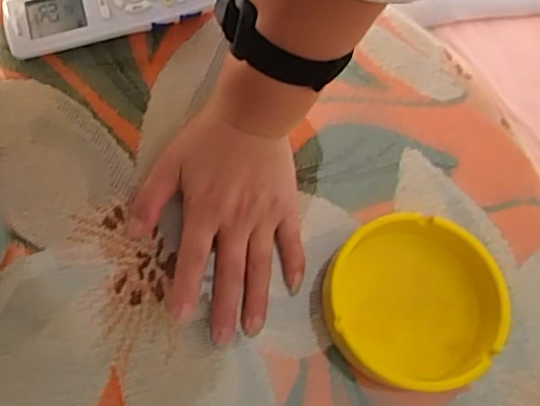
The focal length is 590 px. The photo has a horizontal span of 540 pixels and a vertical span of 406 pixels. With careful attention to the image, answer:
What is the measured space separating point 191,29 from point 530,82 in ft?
0.958

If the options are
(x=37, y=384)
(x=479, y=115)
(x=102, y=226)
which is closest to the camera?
(x=37, y=384)

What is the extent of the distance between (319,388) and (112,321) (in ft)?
0.448

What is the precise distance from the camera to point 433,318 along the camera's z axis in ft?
1.288

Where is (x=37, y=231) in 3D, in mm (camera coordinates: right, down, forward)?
(-156, 19, 376)

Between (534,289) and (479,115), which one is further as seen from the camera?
(479,115)

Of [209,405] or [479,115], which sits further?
[479,115]

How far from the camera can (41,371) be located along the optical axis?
13.79 inches

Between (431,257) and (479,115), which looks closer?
(431,257)

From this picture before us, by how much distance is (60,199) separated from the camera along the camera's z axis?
1.267 ft

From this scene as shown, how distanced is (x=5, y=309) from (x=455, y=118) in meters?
0.343

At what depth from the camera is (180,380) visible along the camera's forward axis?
0.365 metres

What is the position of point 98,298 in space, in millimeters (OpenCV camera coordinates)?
(-112, 62, 370)

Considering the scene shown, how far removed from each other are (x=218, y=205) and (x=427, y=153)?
16.7cm

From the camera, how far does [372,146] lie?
1.422 ft

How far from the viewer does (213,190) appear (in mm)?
368

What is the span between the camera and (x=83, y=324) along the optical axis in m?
0.363

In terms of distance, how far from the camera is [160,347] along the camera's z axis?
36.7 centimetres

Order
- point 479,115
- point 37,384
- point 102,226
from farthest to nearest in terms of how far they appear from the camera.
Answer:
point 479,115 > point 102,226 > point 37,384

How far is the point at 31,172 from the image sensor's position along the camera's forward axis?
0.388 metres

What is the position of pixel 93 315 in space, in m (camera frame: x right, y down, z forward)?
(-0.114, 0.073, 0.366)

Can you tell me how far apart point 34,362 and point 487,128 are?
1.166 ft

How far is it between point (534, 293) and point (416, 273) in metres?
0.082
